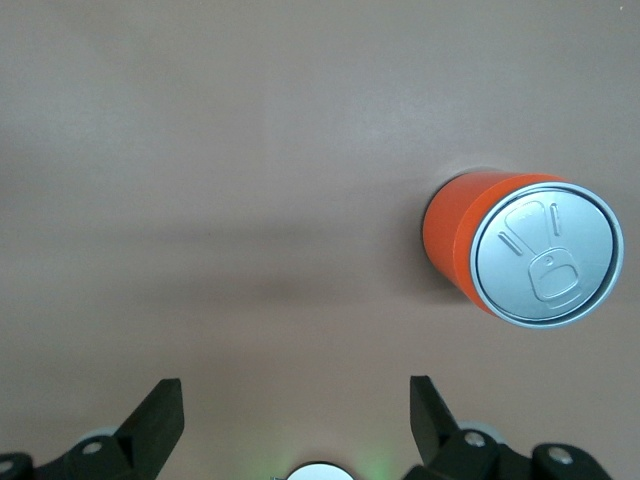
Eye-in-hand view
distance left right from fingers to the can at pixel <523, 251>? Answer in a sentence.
The left/right displacement of the can at pixel <523, 251> relative to the tool tip is 9.2 inches to the right.
